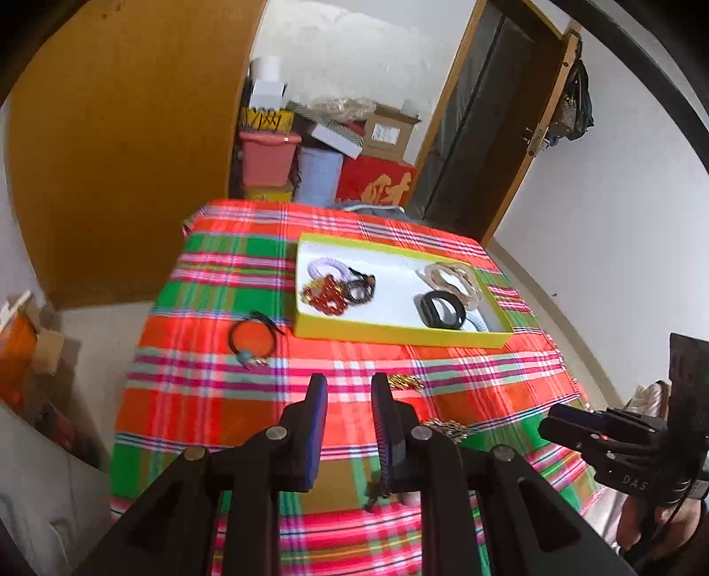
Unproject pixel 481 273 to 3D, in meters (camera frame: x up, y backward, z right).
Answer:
(0.069, -0.481, 0.249)

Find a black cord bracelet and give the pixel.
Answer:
[253,339]

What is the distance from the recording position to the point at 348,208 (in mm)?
1018

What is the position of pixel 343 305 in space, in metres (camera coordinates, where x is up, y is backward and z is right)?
(0.004, -0.304, -0.010)

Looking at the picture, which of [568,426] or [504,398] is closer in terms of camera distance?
[568,426]

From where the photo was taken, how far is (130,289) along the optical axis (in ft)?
2.329

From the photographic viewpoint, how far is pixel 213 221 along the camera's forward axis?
0.374 m

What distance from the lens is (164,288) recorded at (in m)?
0.255

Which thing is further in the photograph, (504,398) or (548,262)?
(548,262)

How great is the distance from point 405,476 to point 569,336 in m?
2.004

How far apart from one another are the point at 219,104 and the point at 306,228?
440mm

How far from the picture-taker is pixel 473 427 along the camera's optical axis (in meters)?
0.237

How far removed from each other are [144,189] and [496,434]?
0.883m

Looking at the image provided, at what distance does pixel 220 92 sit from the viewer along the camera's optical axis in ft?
1.417

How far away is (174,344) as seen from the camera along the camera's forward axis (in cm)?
21.4

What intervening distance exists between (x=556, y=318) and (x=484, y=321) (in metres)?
1.685

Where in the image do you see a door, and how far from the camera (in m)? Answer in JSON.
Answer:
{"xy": [501, 133], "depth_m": 1.545}

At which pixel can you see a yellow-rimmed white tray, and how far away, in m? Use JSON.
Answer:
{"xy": [399, 336], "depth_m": 0.282}

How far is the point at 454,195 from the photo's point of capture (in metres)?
1.919

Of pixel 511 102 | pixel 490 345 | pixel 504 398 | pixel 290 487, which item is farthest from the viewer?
pixel 511 102
